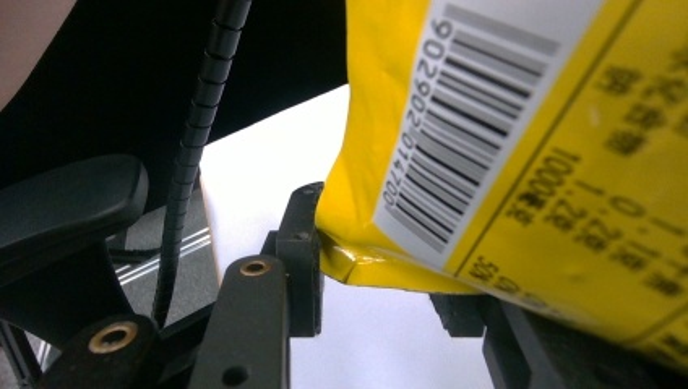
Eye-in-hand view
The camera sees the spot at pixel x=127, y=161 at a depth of 270 mm.
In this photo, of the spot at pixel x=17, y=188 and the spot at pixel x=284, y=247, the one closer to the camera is the spot at pixel x=284, y=247.
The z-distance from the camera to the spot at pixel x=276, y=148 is 342 mm.
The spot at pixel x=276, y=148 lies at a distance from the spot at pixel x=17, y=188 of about 199 mm.
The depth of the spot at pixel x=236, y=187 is 317 mm.
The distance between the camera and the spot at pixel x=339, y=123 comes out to 342 mm.
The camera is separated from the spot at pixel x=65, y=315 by 278 mm.
